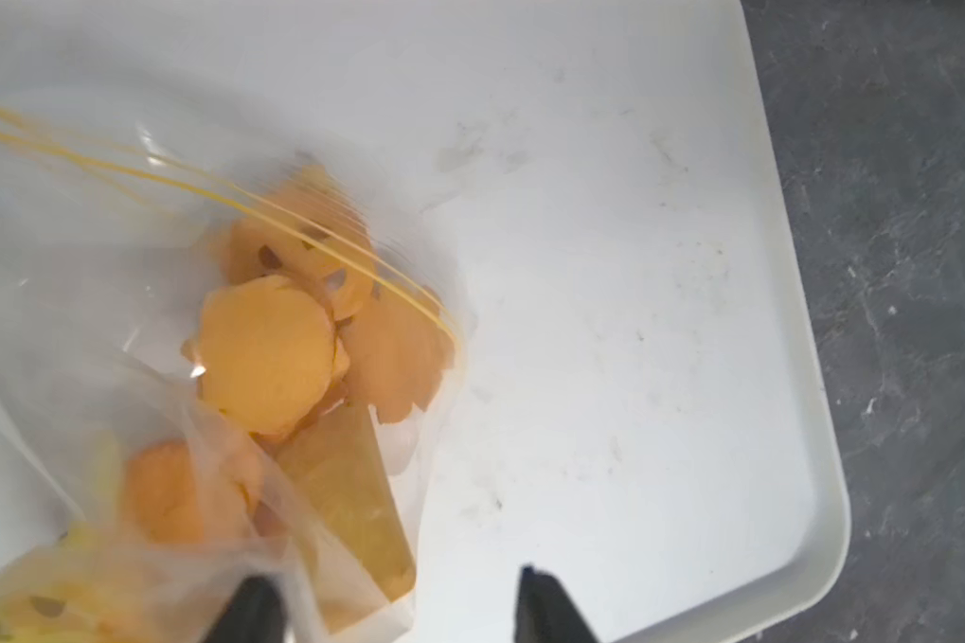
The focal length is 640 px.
Q: To steer the gripper toward the yellow zip strip at (41, 146), which vertical direction in the image is correct?
A: up
Q: Which way do you shift the gripper sideways to widen the gap between it and the yellow zip strip at (41, 146)?
A: right
Q: Could you check if the tray at (540, 79) is to the left or right of the yellow zip strip at (41, 146) in this image?
A: right
Q: Looking at the photo, should the gripper move up or down to increase its distance from the tray at (540, 79)?
A: down
